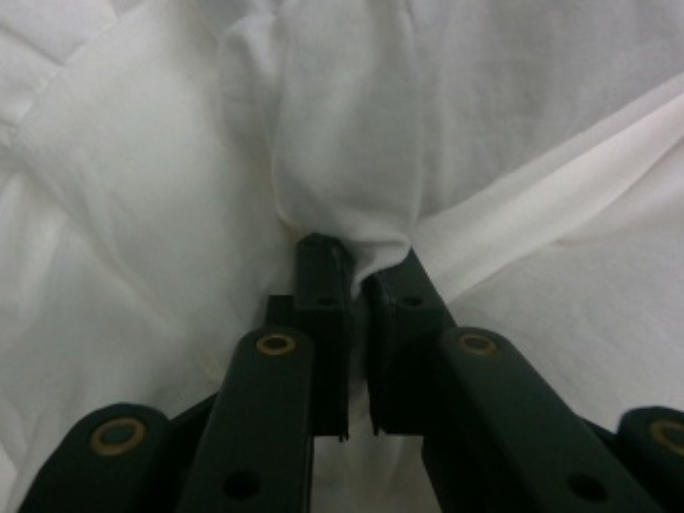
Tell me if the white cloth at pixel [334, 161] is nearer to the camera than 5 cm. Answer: No
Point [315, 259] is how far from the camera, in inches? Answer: 4 in
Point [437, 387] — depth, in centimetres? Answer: 7 cm
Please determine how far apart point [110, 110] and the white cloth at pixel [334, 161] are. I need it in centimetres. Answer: 8 cm
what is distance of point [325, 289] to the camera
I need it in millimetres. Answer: 83 mm
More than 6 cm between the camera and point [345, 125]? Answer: Yes
